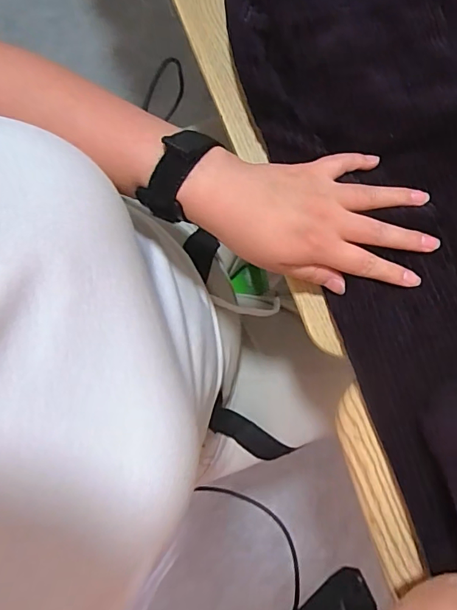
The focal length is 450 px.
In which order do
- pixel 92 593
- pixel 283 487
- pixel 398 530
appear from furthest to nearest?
pixel 283 487 → pixel 398 530 → pixel 92 593

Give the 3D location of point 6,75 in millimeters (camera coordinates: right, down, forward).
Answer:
(-141, -158, 324)

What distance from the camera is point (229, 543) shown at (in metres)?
1.137

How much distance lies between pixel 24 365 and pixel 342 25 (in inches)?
12.07

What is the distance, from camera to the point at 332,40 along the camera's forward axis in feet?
1.029

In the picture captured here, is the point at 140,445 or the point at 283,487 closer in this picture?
the point at 140,445

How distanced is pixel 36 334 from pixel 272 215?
15.0 centimetres

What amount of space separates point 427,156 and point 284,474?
2.928 ft

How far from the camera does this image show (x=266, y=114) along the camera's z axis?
1.089ft

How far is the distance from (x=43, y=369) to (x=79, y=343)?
1.9 cm

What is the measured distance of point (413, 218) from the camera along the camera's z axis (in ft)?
1.011

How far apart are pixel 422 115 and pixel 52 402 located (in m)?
0.296

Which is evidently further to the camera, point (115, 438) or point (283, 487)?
point (283, 487)

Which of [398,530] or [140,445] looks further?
[398,530]

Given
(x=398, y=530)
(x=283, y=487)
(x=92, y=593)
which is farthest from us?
(x=283, y=487)

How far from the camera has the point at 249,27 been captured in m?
0.327

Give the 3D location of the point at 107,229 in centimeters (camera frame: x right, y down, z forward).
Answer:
(-6.1, -4.6, 27.0)

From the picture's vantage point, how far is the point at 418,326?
30.3 cm

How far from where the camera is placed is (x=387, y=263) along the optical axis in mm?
310

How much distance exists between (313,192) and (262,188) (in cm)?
3.7

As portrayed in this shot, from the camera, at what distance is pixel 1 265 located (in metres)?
0.225

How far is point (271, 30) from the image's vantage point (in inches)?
12.97

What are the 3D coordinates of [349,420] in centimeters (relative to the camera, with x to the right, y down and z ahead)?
(9.5, 8.2, 33.7)
